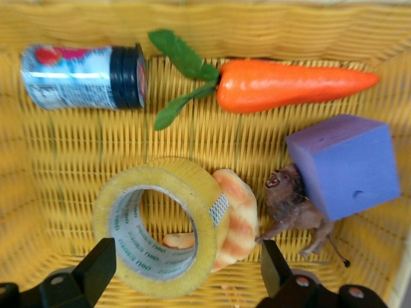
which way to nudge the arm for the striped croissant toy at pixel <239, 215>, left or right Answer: right
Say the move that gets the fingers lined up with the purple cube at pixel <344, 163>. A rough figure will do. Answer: 4 inches to the right, 2 inches up
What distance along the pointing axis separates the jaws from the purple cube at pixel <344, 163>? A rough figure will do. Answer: about 1 inch
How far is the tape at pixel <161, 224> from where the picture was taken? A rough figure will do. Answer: about 11 inches
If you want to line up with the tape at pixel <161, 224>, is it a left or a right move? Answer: left
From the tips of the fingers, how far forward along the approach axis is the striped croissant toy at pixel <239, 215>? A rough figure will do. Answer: about 3 inches
